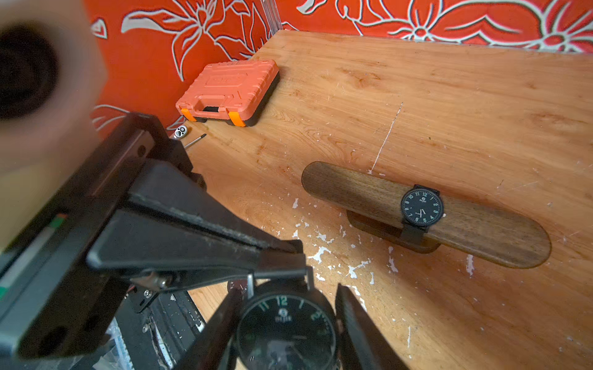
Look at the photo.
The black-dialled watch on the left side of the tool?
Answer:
no
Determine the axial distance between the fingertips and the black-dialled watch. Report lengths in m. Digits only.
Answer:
0.120
